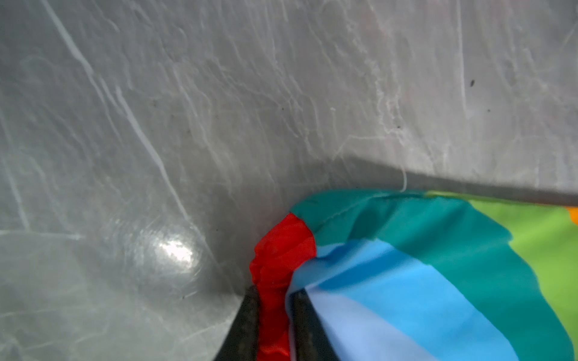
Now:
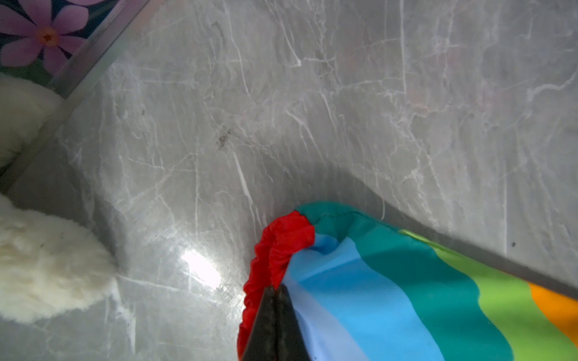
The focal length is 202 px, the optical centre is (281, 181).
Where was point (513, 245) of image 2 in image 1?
[472, 83]
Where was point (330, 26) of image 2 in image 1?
out of view
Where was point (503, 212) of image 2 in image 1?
[458, 40]
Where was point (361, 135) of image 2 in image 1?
out of view
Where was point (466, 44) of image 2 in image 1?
out of view
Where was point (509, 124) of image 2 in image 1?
out of view
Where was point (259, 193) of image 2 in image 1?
[100, 55]
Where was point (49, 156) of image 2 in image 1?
out of view
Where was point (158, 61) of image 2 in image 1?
out of view
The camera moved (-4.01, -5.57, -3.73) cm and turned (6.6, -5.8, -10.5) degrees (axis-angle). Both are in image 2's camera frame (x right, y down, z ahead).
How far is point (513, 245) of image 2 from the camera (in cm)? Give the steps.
Same point in image 1: (472, 83)
Lens distortion: small, but non-square pixels can throw off triangulation
Depth ≈ 13.4 cm
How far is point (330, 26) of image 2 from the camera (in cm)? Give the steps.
Same point in image 1: out of view, so can't triangulate
Depth ≈ 12.8 cm
